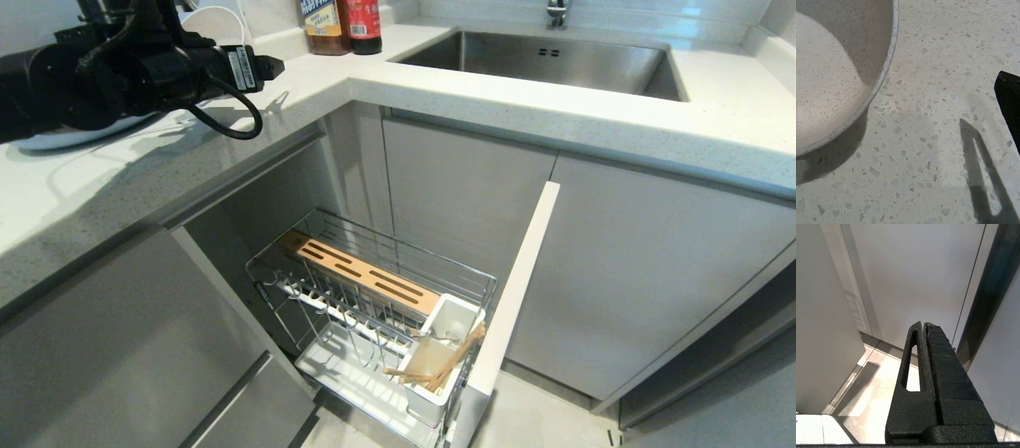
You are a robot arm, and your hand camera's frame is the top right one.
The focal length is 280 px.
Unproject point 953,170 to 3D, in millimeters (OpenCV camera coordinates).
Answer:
(22, 29, 147)

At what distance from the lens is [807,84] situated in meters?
0.162

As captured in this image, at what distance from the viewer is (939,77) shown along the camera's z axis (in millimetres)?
181

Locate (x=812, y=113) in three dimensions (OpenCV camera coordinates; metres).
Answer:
(-0.053, 0.001, 0.149)

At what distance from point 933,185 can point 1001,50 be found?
0.110 metres

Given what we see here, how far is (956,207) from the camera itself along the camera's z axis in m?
0.136

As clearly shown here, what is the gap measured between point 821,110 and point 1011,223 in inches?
4.26

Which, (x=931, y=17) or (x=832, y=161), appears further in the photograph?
(x=931, y=17)

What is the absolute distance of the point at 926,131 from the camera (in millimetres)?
158

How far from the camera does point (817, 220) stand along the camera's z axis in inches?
4.86

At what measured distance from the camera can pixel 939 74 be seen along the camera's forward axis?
0.183m

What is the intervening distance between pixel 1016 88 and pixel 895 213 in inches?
3.04

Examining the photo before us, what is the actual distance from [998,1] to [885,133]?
0.500 feet

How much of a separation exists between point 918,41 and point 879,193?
11.1 centimetres

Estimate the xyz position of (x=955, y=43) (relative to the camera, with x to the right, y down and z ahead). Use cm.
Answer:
(3.2, -4.8, 20.0)

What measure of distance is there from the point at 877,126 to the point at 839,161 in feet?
0.096

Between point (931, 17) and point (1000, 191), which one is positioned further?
point (931, 17)

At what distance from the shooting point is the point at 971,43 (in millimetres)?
202

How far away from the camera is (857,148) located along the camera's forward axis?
147mm

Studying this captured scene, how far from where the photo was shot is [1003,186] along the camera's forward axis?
0.477 feet
